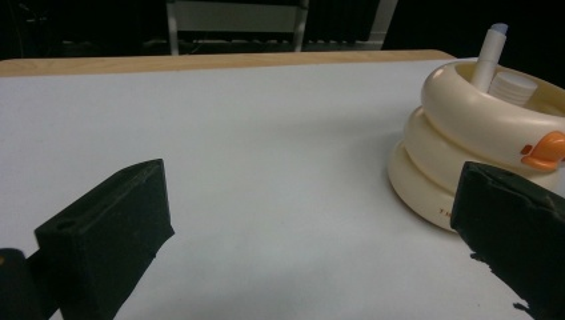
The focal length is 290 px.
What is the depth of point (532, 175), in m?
0.168
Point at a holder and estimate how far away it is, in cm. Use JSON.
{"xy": [467, 140], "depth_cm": 17.4}
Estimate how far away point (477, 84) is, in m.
0.205
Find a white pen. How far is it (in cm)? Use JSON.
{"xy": [489, 54], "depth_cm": 20.3}
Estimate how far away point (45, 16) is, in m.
1.395
